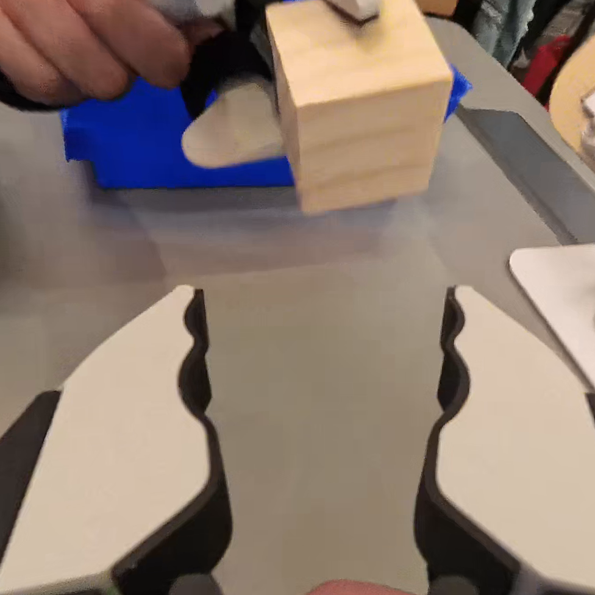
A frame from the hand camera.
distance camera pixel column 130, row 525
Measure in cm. 6.6 cm
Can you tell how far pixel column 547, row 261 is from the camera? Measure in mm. 435 mm
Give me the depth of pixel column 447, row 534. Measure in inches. 2.7 in
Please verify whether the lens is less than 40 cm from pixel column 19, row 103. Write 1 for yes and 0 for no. 1
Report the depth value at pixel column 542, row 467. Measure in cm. 7.1 cm
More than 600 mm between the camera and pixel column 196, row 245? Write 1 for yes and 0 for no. 0
